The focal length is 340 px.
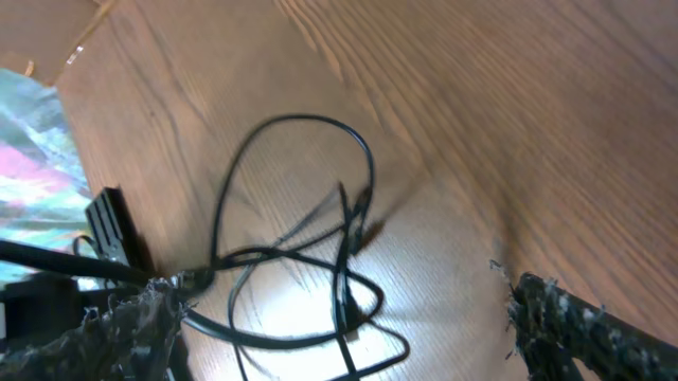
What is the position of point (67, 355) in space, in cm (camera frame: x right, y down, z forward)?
(-4.9, 3.1, 6.3)

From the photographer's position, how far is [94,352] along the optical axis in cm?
6.6

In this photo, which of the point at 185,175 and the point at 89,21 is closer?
the point at 185,175

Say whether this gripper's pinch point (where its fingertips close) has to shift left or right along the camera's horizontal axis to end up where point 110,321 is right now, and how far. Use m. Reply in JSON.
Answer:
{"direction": "left", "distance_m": 0.049}

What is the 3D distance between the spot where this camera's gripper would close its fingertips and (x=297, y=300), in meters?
0.313

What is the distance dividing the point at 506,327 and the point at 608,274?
0.846 feet

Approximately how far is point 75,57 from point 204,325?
63.3 cm

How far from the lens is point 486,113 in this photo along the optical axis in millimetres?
336

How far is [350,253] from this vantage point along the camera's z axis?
14.66 inches

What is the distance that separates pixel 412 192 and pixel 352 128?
10.3cm

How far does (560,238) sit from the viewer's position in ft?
0.960

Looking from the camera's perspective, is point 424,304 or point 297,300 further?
point 297,300

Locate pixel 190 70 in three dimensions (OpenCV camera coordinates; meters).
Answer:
(-0.228, -0.186, 0.537)

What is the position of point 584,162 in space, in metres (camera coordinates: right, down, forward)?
(0.215, -0.023, 0.295)

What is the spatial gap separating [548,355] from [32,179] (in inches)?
46.11

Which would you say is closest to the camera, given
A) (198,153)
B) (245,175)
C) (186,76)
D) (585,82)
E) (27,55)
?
(585,82)

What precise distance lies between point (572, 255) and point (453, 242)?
9.6 centimetres

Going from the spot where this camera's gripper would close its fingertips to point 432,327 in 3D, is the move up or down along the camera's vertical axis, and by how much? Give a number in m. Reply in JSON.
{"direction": "down", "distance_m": 0.097}

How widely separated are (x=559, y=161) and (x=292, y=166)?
0.279 m

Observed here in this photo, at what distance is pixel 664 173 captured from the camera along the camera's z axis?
27.0 centimetres

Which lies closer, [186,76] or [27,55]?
[186,76]

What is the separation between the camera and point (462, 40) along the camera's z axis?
359 mm

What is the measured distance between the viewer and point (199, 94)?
51.8cm

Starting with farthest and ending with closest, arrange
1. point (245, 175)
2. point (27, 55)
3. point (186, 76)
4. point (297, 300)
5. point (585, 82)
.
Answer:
point (27, 55) → point (186, 76) → point (245, 175) → point (297, 300) → point (585, 82)

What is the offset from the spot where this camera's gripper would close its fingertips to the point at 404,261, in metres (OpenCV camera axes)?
(0.069, 0.039, 0.251)

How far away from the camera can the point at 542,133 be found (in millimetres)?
312

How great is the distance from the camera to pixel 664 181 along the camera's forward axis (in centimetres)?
27.0
